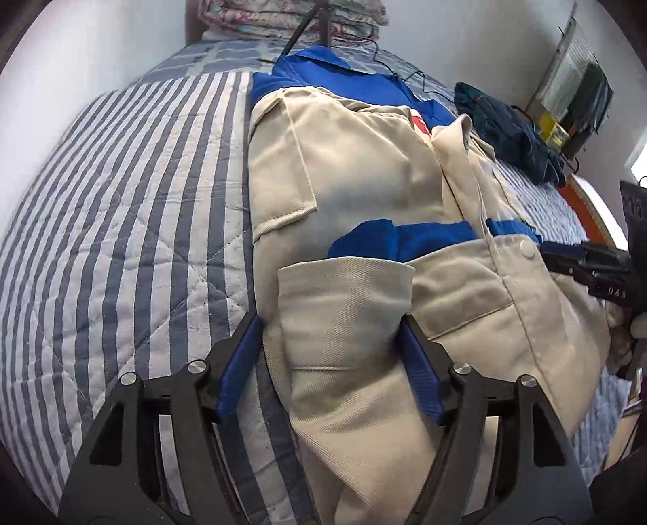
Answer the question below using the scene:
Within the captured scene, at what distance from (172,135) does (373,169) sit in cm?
19.7

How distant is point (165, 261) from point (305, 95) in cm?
18.3

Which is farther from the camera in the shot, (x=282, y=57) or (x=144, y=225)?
(x=282, y=57)

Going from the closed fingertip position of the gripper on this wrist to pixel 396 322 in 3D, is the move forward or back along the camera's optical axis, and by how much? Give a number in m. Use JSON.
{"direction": "back", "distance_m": 0.030}

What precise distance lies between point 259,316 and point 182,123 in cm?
23.2

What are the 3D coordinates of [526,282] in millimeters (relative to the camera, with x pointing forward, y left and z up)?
(129, -139, -19)

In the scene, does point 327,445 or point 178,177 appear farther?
point 178,177

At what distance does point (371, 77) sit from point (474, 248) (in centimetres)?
41.0

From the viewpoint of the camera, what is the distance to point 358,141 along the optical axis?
0.576ft

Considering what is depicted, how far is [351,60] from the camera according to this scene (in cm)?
61.1

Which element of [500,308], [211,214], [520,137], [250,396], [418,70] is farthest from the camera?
[418,70]

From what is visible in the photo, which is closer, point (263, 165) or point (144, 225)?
point (144, 225)

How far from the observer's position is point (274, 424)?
93mm

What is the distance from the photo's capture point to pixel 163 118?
0.214 metres

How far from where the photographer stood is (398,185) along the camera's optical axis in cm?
17.2

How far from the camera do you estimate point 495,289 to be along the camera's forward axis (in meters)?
0.124

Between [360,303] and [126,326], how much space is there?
0.382 ft

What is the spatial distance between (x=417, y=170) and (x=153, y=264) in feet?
0.639

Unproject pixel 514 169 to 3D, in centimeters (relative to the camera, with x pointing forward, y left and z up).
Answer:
(35.5, -36.8, 16.7)

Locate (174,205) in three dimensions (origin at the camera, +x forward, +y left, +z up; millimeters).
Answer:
(146, 102, 34)

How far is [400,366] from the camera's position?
0.302 feet

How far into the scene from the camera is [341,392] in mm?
86

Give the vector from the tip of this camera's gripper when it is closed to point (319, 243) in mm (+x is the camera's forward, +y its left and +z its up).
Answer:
(10, 2, 41)

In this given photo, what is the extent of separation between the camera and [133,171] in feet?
0.510

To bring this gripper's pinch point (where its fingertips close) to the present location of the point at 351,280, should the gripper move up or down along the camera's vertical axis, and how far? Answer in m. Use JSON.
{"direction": "up", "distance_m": 0.025}

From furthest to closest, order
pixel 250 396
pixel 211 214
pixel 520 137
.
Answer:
pixel 520 137 > pixel 211 214 > pixel 250 396

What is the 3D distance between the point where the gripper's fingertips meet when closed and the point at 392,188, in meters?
0.104
